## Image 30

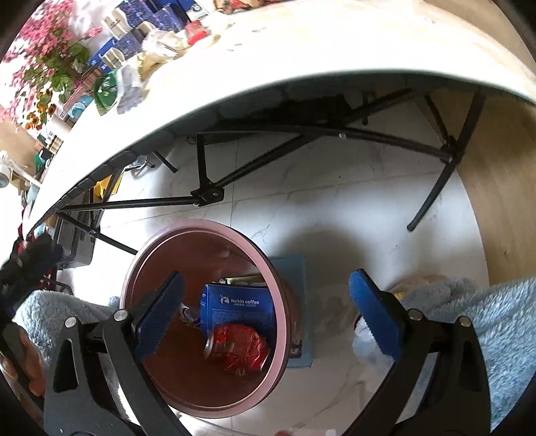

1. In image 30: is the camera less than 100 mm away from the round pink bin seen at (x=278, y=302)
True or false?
false
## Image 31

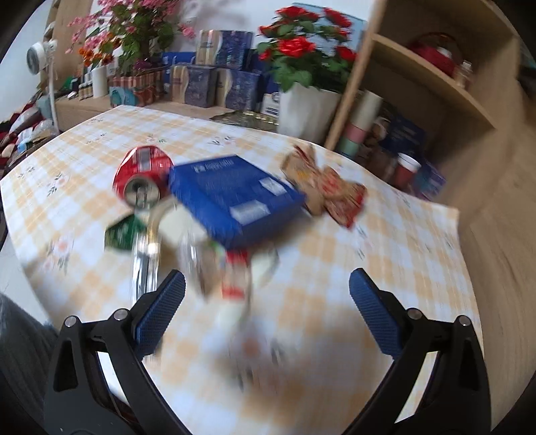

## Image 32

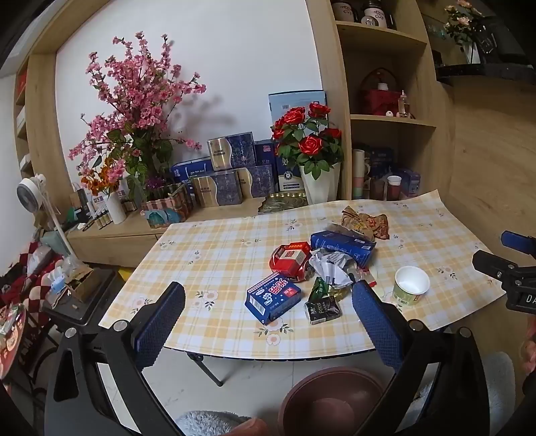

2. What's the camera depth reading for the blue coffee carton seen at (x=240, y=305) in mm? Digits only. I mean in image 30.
320
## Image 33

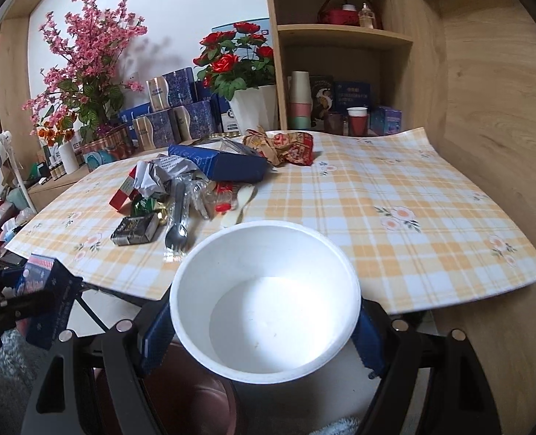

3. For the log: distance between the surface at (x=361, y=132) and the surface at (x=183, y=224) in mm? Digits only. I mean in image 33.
626
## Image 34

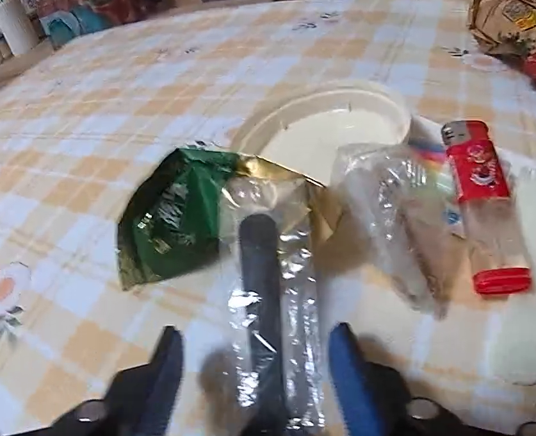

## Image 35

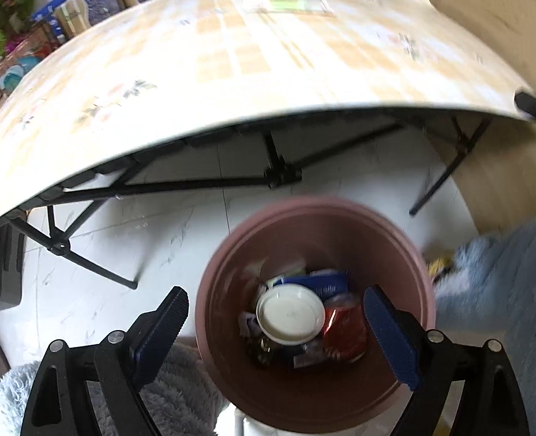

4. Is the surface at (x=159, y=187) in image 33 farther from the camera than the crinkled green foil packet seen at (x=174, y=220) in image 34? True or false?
true
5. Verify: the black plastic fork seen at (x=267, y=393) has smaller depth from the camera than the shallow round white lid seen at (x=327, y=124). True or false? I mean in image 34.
true
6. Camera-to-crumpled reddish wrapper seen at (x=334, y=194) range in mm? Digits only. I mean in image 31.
304
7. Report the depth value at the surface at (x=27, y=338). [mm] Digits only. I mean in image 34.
154
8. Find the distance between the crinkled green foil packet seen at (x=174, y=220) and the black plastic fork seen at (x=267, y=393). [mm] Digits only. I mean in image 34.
74
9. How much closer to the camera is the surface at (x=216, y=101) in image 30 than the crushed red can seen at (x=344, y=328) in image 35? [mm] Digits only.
236
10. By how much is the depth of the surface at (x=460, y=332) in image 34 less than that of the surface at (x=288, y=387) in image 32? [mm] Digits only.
489
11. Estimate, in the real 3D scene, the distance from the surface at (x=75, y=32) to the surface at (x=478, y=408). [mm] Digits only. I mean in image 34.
899
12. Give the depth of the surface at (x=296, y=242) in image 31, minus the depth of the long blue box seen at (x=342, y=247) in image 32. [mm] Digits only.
-162
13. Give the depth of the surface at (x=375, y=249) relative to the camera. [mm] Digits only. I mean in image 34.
131
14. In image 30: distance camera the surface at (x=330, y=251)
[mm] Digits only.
526
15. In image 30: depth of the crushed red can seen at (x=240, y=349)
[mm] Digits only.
276
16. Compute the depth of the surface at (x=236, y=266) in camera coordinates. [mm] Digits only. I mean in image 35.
276
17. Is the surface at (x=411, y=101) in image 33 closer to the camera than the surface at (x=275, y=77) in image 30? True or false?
false
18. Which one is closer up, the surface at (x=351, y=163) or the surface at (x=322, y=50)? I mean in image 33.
surface at (x=351, y=163)
